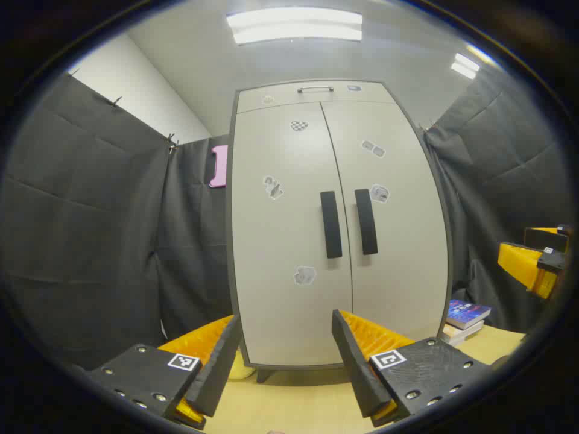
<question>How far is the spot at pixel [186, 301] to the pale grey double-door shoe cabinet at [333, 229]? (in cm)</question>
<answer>97.5 cm.</answer>
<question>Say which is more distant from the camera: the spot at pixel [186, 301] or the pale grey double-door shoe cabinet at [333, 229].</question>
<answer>The spot at pixel [186, 301].</answer>
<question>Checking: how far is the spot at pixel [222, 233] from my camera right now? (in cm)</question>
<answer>99.8 cm.</answer>
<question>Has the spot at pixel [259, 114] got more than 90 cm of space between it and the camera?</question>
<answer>Nope.</answer>
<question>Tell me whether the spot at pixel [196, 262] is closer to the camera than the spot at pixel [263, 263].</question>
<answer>Nope.</answer>
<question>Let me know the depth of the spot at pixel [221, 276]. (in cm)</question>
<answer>94.5 cm.</answer>
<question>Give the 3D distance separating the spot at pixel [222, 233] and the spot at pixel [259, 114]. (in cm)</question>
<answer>72.6 cm.</answer>
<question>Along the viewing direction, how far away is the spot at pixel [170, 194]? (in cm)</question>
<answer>99.5 cm.</answer>
